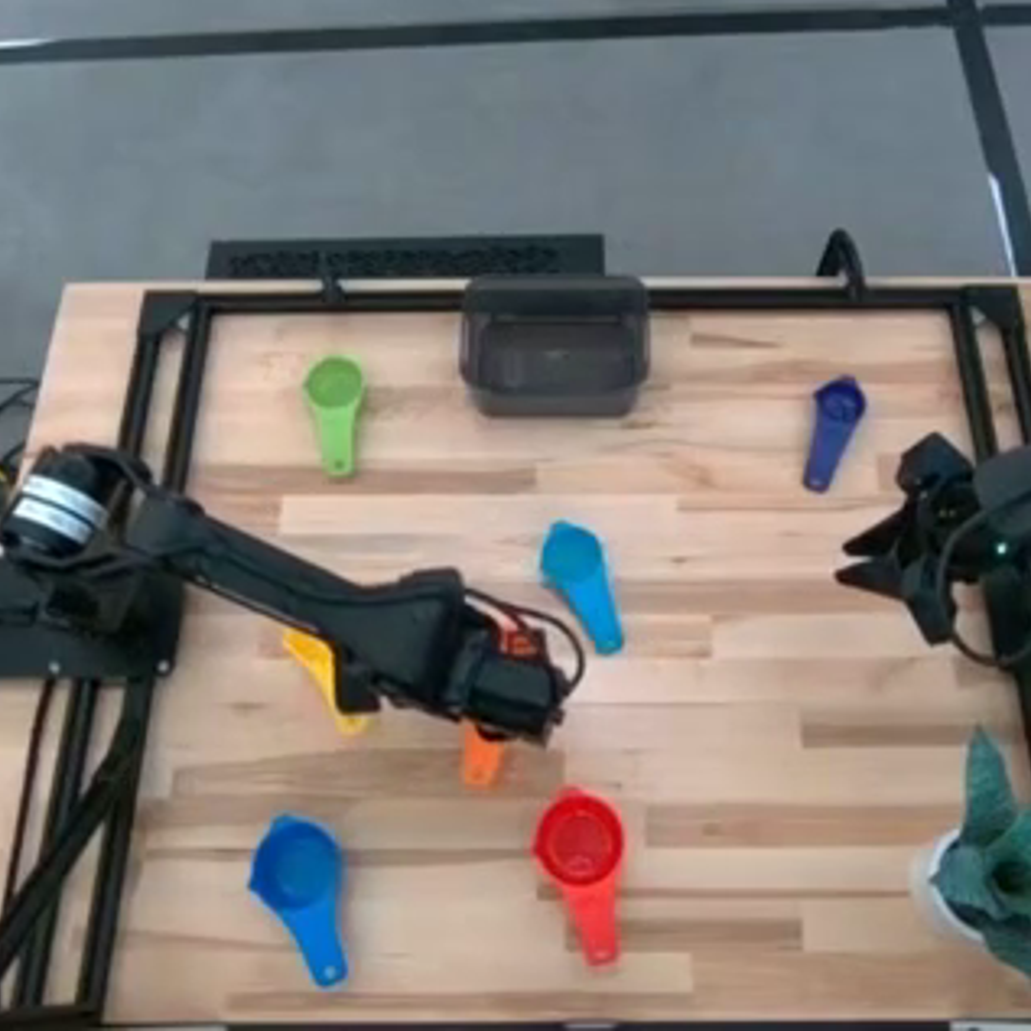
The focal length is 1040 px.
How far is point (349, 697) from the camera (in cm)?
88.0
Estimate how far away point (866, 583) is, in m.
0.810
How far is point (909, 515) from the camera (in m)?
0.831
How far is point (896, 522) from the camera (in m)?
0.837
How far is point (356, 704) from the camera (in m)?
0.878
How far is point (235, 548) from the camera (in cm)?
67.2
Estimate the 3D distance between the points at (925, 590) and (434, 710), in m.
0.353
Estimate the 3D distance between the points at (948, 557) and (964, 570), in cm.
1.8
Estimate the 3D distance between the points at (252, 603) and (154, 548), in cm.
7.2
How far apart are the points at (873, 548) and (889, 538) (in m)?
0.016
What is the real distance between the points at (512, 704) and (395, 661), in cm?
10.5
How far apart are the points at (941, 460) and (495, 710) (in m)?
0.374
